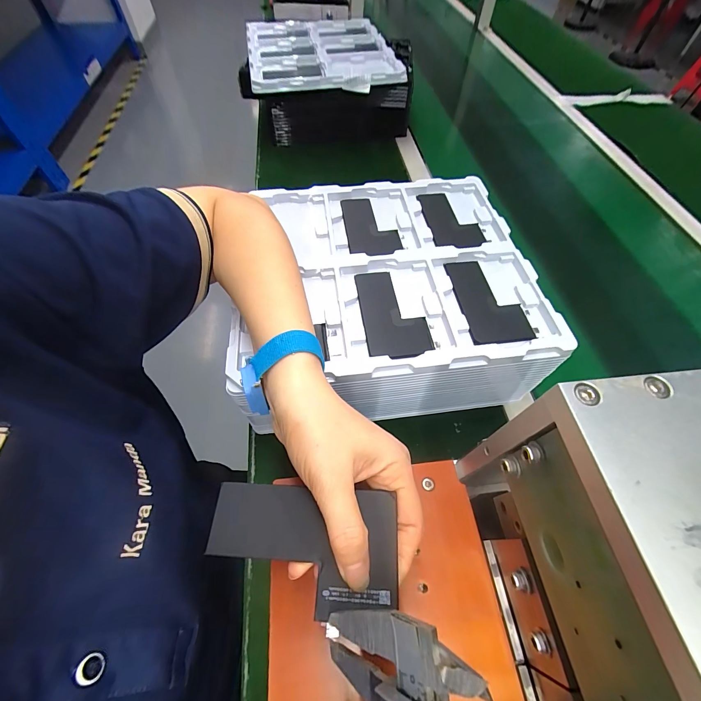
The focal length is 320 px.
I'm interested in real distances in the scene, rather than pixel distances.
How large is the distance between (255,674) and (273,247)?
0.345 metres

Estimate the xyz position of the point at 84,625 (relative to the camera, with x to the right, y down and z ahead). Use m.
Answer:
(-0.133, 0.138, 0.162)

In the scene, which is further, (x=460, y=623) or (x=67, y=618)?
(x=460, y=623)

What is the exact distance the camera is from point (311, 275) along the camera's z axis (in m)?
0.348

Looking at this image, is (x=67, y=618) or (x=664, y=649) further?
(x=67, y=618)

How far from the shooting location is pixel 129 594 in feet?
0.587

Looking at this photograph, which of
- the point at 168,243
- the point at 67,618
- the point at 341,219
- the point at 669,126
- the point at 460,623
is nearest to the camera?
the point at 67,618

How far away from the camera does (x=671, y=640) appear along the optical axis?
9.6cm

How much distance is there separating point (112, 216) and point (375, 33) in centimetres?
72.2

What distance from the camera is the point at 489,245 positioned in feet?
1.205

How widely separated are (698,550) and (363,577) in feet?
0.433

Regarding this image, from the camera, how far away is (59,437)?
17.2cm

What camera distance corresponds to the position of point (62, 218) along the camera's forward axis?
194 mm

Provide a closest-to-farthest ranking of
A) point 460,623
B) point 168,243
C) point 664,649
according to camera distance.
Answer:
point 664,649 < point 460,623 < point 168,243

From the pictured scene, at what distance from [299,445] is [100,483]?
115 millimetres

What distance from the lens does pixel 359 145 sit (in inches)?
29.64

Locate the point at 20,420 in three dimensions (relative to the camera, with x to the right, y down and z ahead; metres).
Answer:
(-0.164, 0.035, 0.161)

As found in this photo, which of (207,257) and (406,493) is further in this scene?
(207,257)

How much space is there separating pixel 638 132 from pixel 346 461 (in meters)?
1.113

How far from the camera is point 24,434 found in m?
0.162

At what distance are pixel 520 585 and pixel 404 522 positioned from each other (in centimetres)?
7.0

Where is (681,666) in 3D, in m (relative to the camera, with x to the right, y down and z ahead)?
(0.096, 0.092, 0.094)

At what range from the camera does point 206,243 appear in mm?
277
